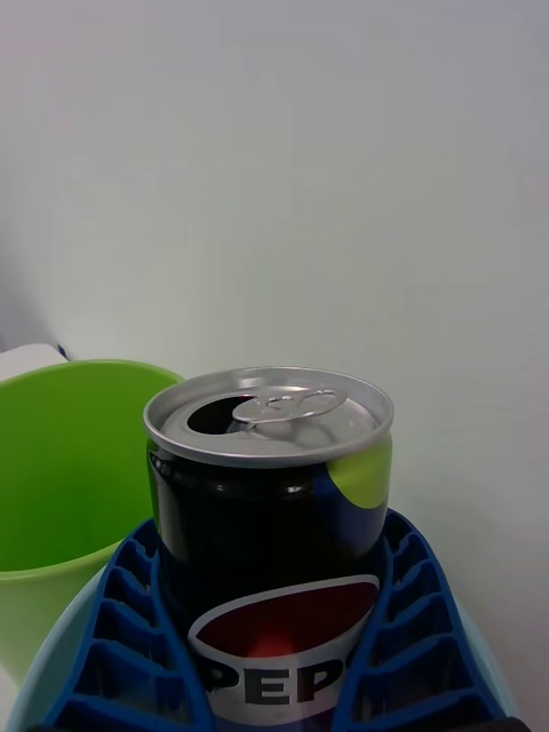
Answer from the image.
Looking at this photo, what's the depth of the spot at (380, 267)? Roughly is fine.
approximately 0.26 m
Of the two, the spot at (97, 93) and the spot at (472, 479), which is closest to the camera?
the spot at (472, 479)
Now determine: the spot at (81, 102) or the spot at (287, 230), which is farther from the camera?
the spot at (81, 102)
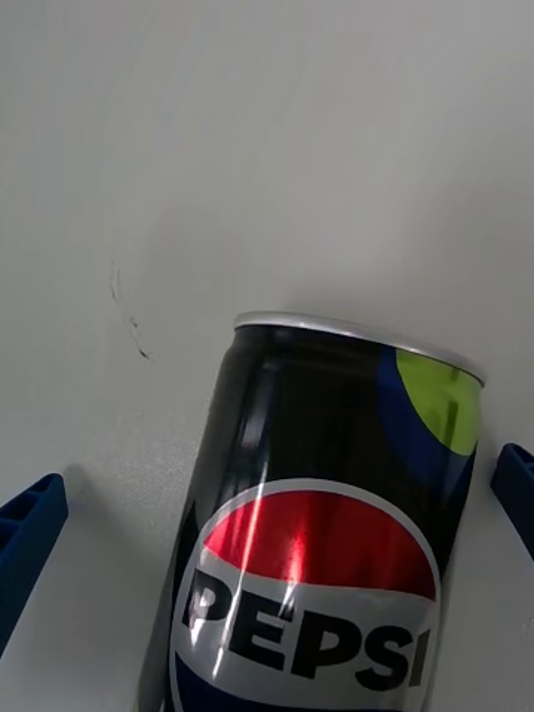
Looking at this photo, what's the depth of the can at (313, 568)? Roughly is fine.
approximately 0.09 m
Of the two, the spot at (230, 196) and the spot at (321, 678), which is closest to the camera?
the spot at (321, 678)
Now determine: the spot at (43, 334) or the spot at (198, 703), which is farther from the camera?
the spot at (43, 334)
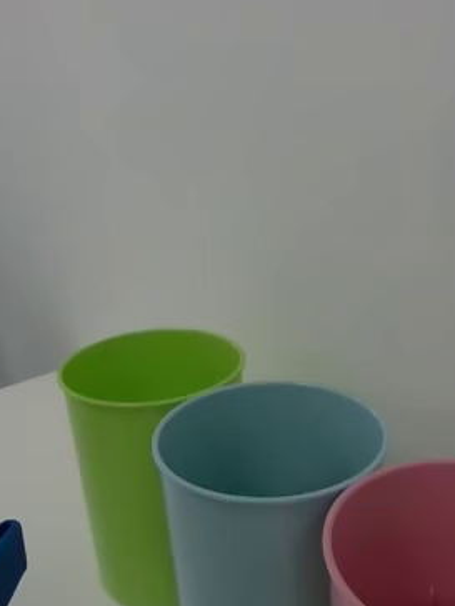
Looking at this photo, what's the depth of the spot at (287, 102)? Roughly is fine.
approximately 0.61 m
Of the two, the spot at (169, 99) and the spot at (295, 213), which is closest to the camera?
the spot at (295, 213)
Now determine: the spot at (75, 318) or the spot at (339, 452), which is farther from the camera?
the spot at (75, 318)
